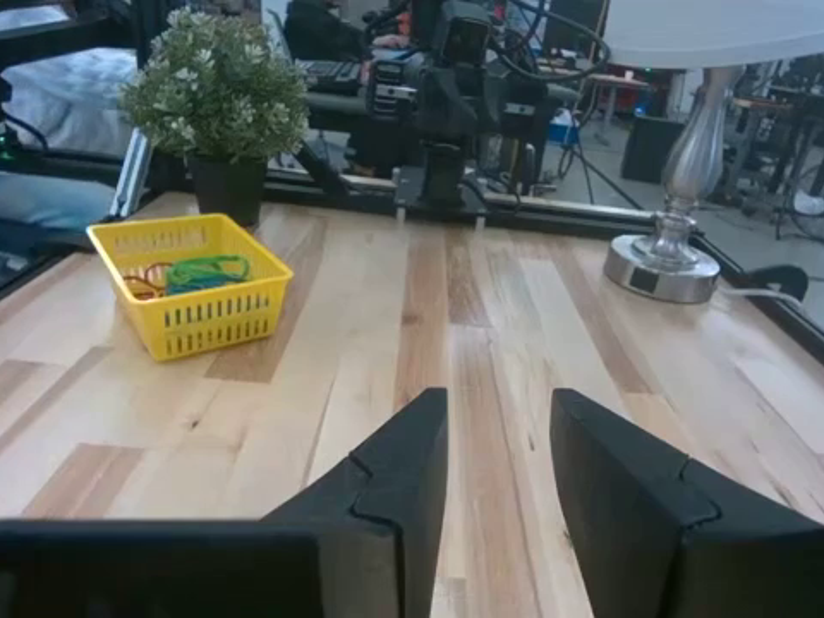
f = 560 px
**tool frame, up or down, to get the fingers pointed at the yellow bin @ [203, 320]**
down

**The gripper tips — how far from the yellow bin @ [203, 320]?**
33.8 centimetres

